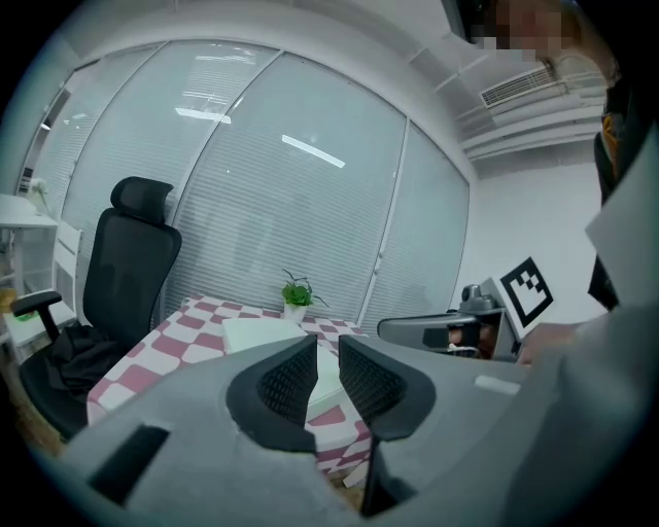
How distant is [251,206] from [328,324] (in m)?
0.69

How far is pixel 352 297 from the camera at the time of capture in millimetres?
905

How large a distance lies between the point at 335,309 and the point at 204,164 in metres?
1.02

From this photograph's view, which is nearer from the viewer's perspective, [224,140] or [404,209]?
[224,140]

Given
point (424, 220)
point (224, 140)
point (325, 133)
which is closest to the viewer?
point (224, 140)

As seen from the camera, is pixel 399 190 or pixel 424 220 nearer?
pixel 399 190

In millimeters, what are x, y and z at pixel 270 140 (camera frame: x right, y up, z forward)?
(-305, 615, 645)

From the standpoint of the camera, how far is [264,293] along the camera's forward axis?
721 millimetres

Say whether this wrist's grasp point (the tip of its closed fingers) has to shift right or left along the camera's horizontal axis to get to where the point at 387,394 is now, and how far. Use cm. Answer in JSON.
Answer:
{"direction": "right", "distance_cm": 2.0}

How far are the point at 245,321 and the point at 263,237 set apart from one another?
0.41 m

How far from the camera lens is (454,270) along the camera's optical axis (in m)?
1.33

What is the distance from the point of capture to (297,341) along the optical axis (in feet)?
0.32

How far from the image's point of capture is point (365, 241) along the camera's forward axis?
0.90 m

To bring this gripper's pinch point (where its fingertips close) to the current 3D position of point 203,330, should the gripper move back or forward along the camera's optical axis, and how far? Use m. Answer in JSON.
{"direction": "forward", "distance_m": 0.255}

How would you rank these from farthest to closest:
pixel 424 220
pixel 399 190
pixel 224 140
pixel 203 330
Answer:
pixel 424 220
pixel 399 190
pixel 224 140
pixel 203 330

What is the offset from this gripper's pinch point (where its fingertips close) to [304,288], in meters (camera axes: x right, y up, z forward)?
(-0.124, -0.069, 0.570)

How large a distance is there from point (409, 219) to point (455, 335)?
106.8 cm

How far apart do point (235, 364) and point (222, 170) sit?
84.8 centimetres

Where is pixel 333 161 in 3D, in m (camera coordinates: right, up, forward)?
(0.015, 0.560, 0.779)

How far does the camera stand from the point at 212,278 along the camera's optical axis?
2.055ft

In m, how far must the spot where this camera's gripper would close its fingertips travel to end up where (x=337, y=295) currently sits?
0.77

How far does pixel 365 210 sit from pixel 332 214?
0.21 metres

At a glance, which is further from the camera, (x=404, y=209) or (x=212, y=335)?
(x=404, y=209)

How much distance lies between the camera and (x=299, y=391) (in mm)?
81

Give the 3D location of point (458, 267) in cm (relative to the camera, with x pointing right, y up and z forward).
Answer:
(135.1, -6.1, 136.8)

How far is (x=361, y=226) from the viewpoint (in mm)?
883

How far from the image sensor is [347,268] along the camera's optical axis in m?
0.87
